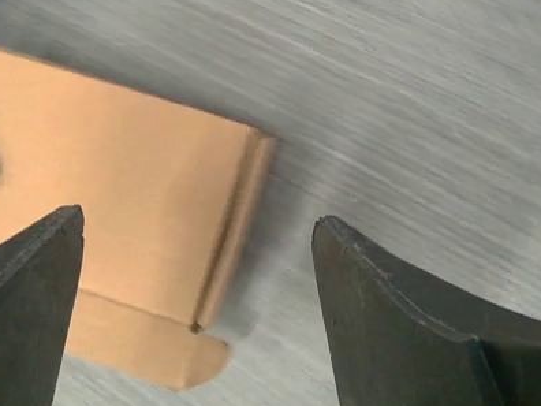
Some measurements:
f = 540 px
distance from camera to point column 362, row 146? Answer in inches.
Somewhere near 9.2 inches.
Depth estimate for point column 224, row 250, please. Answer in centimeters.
Looks like 22.5 centimeters.
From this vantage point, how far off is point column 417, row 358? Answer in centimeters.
Close to 8.4 centimeters.
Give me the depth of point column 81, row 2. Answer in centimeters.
25.5 centimeters from the camera.
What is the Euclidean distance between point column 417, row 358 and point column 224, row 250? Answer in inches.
Around 5.8 inches, point to point.
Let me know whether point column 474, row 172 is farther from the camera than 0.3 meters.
No.
